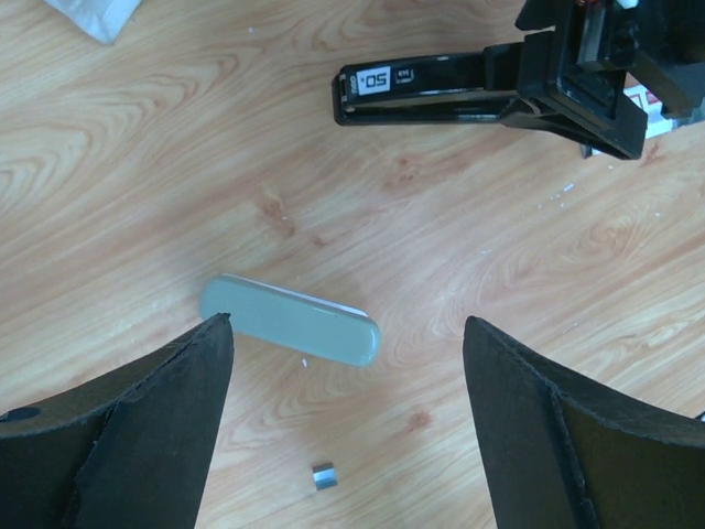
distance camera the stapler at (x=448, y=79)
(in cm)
Approximately 27.2 cm
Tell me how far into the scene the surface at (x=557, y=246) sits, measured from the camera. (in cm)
Approximately 34.5 cm
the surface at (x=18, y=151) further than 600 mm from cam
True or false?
False
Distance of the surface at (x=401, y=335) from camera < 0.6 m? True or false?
True
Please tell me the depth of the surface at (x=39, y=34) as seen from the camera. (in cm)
Approximately 27.7 cm
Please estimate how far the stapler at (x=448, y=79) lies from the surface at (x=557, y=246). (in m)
Approximately 0.151 m
